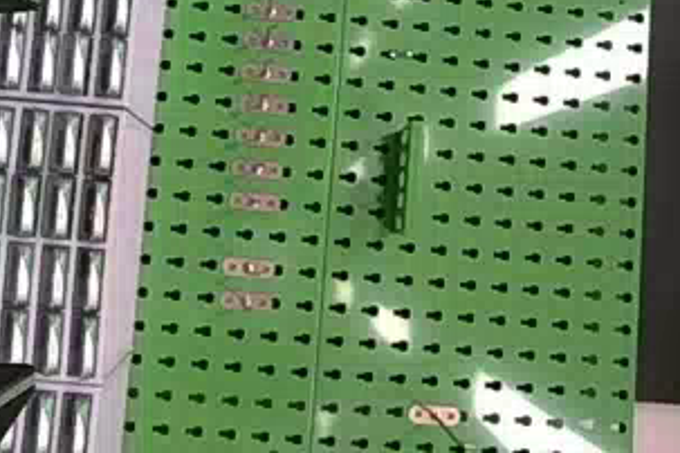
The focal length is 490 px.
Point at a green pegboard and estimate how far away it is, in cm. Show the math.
Location: (463, 124)
Edge pixels: (154, 173), (641, 192)
Span in pixels = sqrt((641 - 154)**2 + (192 - 173)**2) = 487 px
True span ~ 76.3 cm
Depth = focal length * true span / span in pixels = 490 * 76.3 / 487 = 76.8 cm
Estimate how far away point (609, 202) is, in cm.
75.6
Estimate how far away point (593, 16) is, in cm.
77.2
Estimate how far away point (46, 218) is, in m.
0.573
